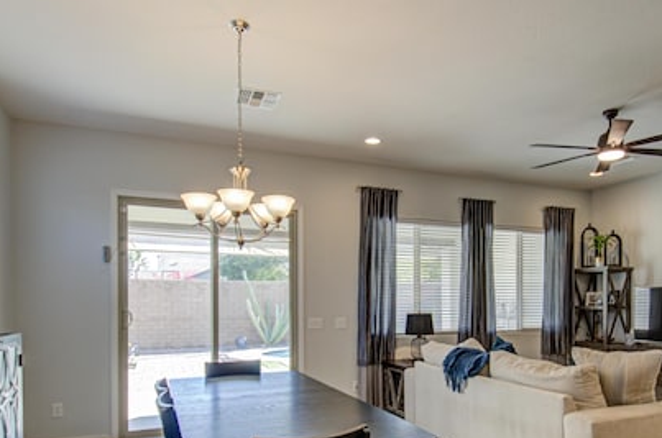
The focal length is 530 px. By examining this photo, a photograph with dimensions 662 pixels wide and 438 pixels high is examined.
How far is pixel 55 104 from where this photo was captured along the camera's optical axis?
4.67 metres

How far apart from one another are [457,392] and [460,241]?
270 cm

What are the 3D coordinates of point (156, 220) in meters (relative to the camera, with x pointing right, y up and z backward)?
(-1.69, -0.04, -5.52)

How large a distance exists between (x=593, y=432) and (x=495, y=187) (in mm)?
4385

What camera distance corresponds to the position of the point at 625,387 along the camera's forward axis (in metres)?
3.31

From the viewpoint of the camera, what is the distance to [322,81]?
397 cm

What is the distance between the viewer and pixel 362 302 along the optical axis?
5.98 metres

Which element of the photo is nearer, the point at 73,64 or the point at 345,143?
the point at 73,64

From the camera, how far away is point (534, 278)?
7068mm

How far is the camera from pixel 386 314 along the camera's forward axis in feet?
19.9

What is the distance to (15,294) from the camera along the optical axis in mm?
4980

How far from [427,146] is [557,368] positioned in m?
2.80

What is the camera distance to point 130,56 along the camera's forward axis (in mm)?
3703

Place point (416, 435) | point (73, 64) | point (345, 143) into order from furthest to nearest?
point (345, 143), point (73, 64), point (416, 435)

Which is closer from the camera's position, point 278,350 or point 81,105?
point 81,105

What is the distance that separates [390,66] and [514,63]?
83 centimetres

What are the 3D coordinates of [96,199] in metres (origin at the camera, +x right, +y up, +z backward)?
(-2.16, 0.16, -5.29)

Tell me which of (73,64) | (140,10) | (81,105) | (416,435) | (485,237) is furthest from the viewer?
(485,237)

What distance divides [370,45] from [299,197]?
279 cm

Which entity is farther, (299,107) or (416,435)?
(299,107)

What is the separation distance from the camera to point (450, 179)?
6.73 m

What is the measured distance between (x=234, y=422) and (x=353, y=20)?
88.3 inches

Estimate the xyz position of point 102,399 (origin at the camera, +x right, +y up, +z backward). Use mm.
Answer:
(-2105, -1696, -5102)
